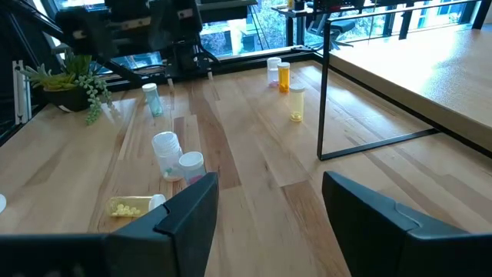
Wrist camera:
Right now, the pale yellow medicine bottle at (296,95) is 33.6 cm from the gripper tips.
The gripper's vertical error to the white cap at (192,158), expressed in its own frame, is 6.1 cm down.
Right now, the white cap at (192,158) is 18.0 cm from the gripper tips.
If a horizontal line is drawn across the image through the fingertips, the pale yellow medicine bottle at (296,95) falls above it.
